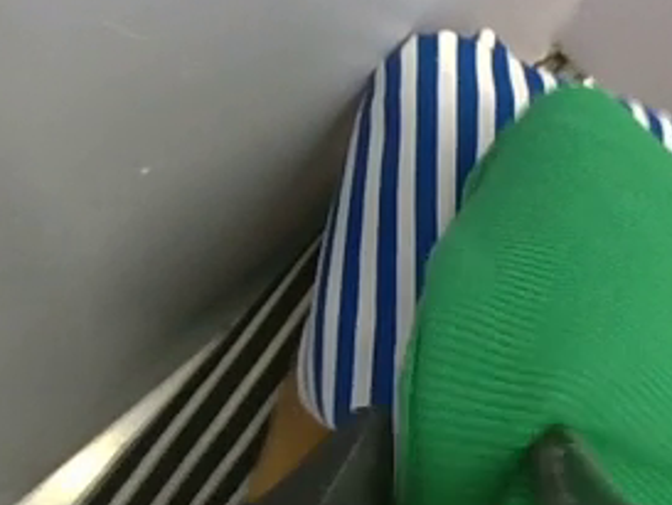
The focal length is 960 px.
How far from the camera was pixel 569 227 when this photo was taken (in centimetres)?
15.3

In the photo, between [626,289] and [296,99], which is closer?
[626,289]

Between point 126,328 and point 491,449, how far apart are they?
0.425 ft

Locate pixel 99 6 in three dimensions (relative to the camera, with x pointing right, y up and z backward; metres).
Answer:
(-0.028, 0.029, -0.122)

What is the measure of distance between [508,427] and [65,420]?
0.160 meters

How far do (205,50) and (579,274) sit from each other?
2.66 inches

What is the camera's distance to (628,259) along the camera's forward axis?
0.154 meters

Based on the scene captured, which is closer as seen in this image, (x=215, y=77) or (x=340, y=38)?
(x=215, y=77)

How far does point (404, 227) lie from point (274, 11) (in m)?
0.077

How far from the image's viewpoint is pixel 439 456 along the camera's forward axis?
5.34 inches

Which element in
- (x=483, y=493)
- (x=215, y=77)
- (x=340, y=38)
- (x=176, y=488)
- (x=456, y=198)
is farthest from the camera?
(x=176, y=488)

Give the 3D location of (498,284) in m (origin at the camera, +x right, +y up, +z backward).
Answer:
(0.025, -0.005, -0.146)

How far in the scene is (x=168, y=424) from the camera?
304mm

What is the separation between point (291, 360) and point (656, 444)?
177mm

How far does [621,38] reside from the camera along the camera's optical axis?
1.211 feet

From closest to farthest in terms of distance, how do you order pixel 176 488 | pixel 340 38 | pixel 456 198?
pixel 340 38
pixel 456 198
pixel 176 488

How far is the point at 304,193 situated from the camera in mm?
272

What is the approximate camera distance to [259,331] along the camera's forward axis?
0.316 meters

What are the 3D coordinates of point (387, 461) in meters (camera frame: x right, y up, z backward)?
(0.008, -0.030, -0.139)

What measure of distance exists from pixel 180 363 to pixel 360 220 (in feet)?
0.352

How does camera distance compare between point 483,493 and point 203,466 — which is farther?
point 203,466

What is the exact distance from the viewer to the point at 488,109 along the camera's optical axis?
0.229 metres

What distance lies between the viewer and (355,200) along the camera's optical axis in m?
0.235
